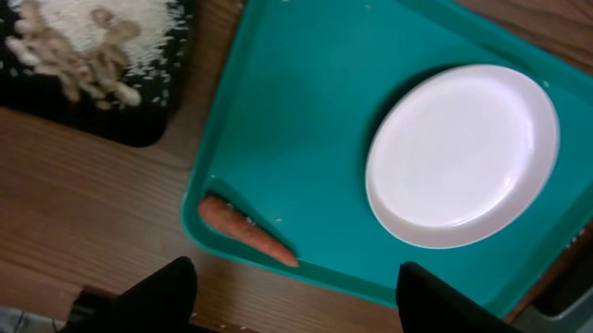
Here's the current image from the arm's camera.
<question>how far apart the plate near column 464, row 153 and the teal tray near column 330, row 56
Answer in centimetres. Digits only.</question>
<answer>16.6</answer>
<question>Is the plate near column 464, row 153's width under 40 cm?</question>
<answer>Yes</answer>
